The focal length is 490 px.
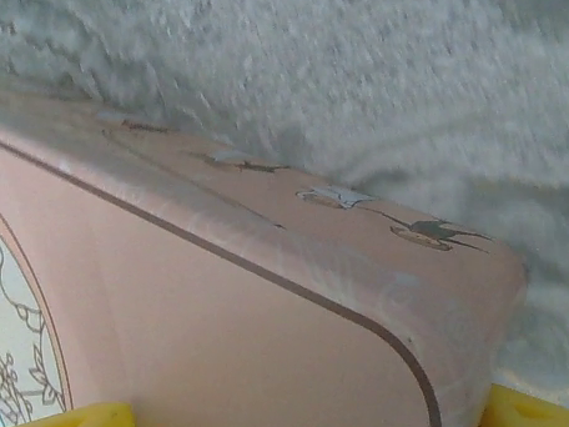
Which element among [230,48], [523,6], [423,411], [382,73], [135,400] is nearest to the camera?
[423,411]

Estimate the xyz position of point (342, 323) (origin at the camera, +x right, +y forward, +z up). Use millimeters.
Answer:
(8, 68, -16)

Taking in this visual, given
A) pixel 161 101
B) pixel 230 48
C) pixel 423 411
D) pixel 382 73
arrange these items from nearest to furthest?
1. pixel 423 411
2. pixel 382 73
3. pixel 230 48
4. pixel 161 101

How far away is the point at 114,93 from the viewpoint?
8.37 inches

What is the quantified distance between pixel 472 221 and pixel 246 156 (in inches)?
2.95

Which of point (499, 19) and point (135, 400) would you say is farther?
point (499, 19)

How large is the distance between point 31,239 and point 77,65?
14.7 cm

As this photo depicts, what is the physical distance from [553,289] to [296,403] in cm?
8.9

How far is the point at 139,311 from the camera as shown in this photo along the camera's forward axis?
0.289 ft

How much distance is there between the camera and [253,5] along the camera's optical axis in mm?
171

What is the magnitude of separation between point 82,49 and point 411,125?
0.156 m

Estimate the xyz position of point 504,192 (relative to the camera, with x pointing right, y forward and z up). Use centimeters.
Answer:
(6.0, 13.2, 0.6)

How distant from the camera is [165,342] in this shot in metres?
0.086

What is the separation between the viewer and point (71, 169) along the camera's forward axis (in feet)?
0.306

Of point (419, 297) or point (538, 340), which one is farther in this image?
point (538, 340)

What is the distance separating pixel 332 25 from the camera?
6.12 inches

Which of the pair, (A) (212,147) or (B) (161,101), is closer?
(A) (212,147)

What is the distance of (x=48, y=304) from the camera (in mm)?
103

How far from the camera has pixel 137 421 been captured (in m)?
0.092

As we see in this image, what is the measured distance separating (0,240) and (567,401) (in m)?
0.148

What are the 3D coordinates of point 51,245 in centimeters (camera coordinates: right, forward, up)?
(-4.7, 9.9, -0.6)

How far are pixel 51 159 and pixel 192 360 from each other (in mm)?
48

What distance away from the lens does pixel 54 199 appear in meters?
0.096
